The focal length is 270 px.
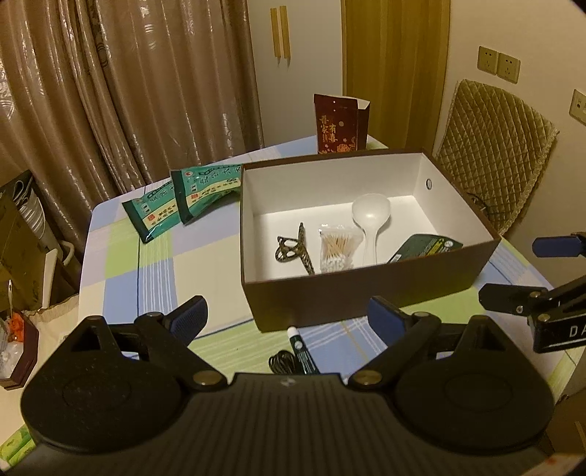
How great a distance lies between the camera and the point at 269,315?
321mm

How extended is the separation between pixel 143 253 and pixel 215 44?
1.163 meters

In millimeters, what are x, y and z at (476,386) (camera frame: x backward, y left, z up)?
(-47, -46, -37)

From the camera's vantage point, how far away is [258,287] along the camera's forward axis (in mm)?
276

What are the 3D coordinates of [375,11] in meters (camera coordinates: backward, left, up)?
(-0.558, -0.247, 0.633)

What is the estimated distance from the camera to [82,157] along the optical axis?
108.8 cm

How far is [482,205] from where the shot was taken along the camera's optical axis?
0.813 meters

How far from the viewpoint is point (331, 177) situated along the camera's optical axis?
0.479 metres

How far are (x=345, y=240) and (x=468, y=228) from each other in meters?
0.204

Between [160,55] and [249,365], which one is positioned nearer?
[249,365]

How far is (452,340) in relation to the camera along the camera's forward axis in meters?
0.079

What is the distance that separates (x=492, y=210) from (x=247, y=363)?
3.073 feet

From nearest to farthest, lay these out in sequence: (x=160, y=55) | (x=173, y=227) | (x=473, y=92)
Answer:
(x=173, y=227) → (x=473, y=92) → (x=160, y=55)

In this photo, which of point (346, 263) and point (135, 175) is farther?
point (135, 175)

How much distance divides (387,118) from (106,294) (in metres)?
0.938

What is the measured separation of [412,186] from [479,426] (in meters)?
0.542

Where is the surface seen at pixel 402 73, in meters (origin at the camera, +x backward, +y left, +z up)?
(-0.737, -0.375, 0.530)

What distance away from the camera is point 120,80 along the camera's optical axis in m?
0.978

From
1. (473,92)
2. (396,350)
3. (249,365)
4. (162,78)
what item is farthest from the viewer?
(162,78)

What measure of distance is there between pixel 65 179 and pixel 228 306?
138.0 centimetres

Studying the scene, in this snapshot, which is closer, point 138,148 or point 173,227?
point 173,227

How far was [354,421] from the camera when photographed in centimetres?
4.5

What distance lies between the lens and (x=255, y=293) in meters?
0.283
